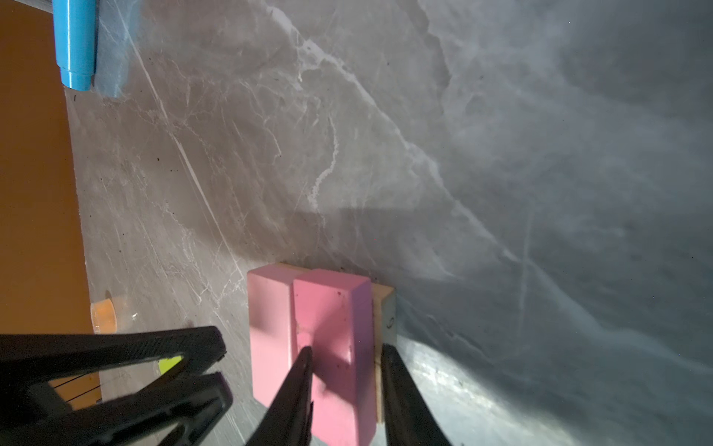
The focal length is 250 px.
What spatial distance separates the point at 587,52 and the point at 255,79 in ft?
0.478

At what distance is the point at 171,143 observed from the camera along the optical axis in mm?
214

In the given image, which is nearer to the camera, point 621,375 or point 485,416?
point 621,375

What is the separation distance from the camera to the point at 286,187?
13.9 centimetres

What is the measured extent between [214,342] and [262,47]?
0.479ft

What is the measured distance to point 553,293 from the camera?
0.253ft

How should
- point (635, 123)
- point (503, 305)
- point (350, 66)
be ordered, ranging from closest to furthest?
point (635, 123), point (503, 305), point (350, 66)

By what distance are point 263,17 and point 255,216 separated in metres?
0.105

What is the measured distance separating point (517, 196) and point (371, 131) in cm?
5.9

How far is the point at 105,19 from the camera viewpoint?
0.277 m

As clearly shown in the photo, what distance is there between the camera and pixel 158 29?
0.209 m

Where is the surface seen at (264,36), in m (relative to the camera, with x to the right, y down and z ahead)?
(-0.046, -0.093, 0.138)

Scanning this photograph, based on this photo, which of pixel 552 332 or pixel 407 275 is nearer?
pixel 552 332

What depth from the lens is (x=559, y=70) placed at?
0.236ft

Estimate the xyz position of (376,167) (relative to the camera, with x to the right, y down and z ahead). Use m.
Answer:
(0.012, -0.019, 0.107)

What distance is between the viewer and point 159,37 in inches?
8.22

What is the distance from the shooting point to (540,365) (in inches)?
3.19

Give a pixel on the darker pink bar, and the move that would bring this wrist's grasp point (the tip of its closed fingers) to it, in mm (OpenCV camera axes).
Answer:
(331, 308), offset (-5, -19, -4)
